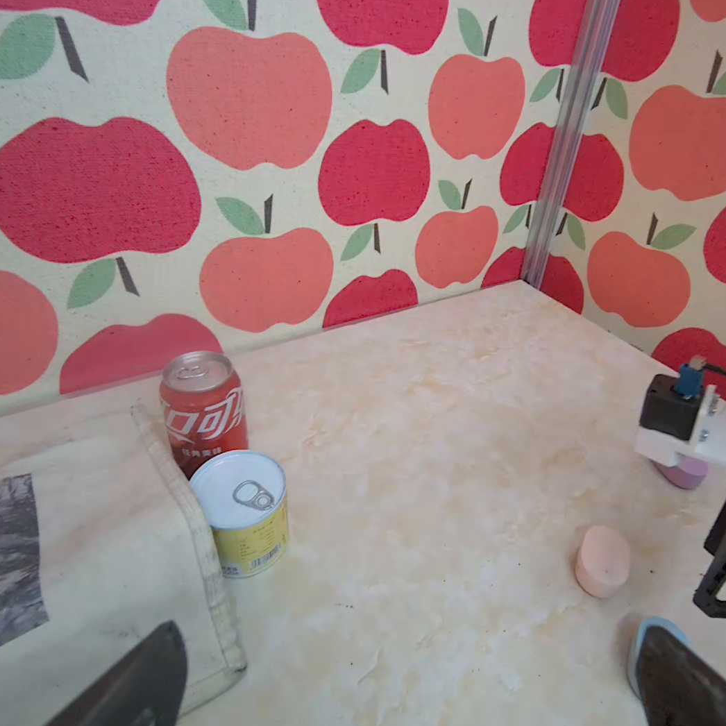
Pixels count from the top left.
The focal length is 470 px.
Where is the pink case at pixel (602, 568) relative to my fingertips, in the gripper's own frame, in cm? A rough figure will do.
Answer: right 16; down 22; forward 22
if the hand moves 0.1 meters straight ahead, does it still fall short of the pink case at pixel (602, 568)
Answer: Yep
